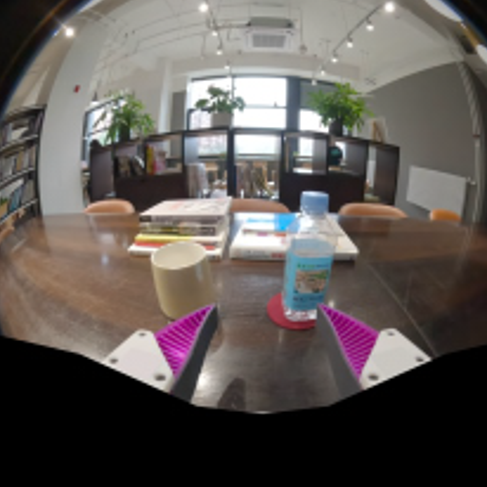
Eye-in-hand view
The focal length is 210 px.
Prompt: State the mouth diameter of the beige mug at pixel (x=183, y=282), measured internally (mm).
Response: 76

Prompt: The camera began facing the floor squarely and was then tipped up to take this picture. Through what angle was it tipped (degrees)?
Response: 66

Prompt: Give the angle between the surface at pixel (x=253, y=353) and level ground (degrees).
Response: 0

